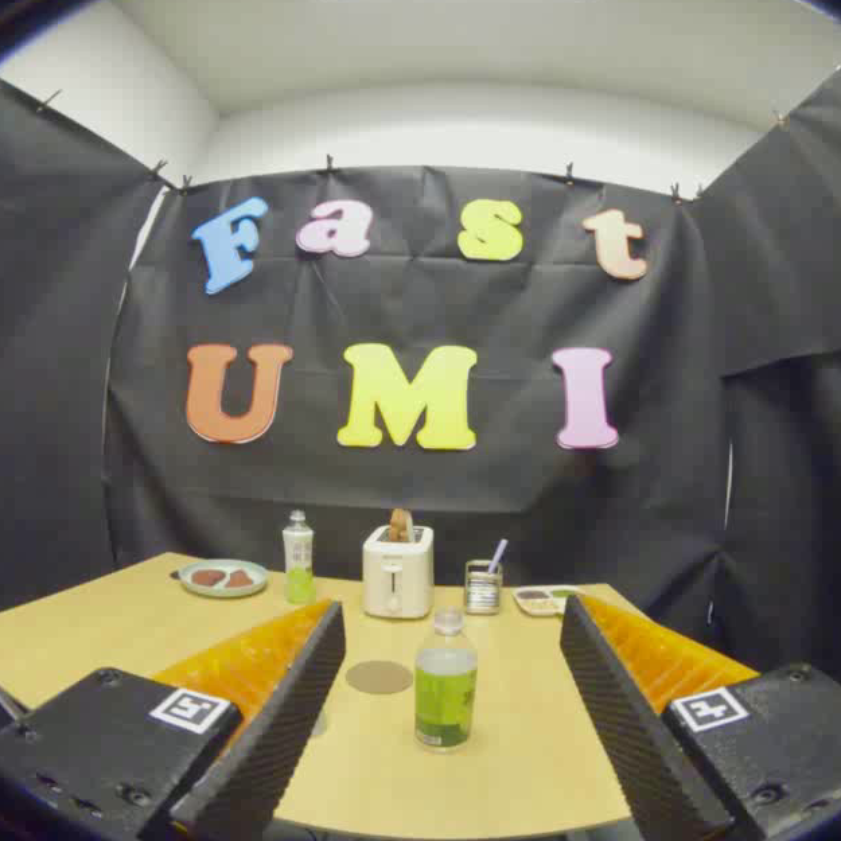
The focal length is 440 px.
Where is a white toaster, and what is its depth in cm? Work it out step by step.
Position in the image: (398, 572)
Edges: (363, 571), (432, 571)
Span in pixels = 432 - 363 = 69 px
True span ~ 12.9 cm
Distance = focal length * true span / span in pixels = 440 * 12.9 / 69 = 82.3 cm
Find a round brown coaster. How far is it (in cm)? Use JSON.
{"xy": [380, 677], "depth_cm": 51.0}
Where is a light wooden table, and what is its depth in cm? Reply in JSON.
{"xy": [123, 631], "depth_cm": 45.9}
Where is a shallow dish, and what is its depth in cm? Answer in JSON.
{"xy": [541, 600], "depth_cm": 83.4}
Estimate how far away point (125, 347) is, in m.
1.019
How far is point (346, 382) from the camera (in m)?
1.088
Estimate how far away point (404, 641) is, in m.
0.658
